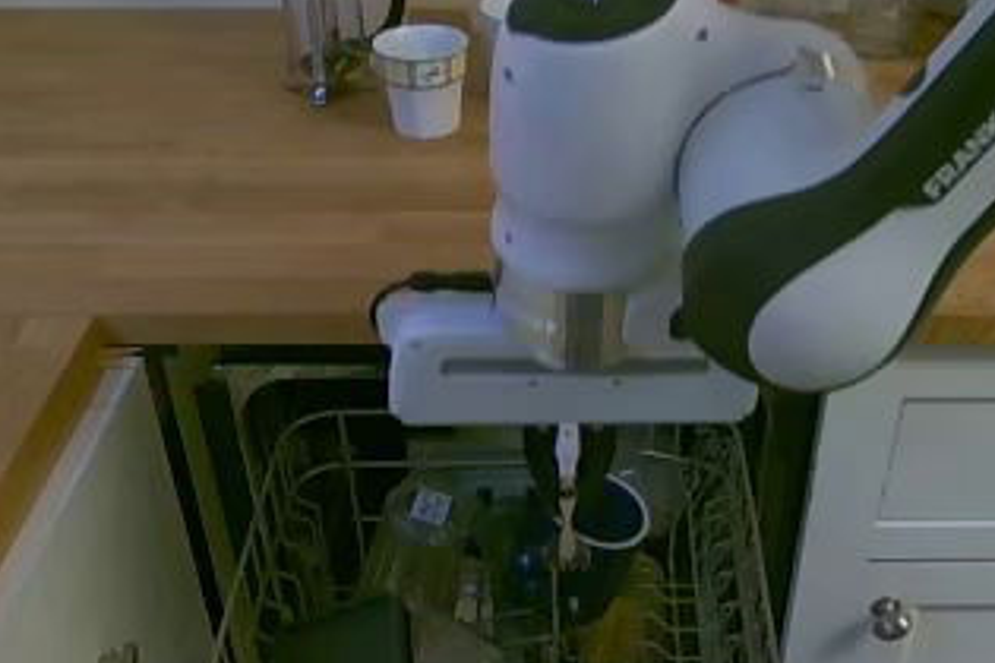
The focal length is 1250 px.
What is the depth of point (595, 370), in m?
0.664
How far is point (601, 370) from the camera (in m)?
0.664
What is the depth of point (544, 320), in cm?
60.0
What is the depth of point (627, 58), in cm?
49.9
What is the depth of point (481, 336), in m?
0.639
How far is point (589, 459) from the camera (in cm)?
72.6
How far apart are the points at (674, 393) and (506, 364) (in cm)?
9.2
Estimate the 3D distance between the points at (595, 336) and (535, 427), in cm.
11.2
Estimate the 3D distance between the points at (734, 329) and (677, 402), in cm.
18.7
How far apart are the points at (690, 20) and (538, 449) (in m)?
0.282
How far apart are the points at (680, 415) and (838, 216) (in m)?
0.236
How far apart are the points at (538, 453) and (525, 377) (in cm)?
7.1
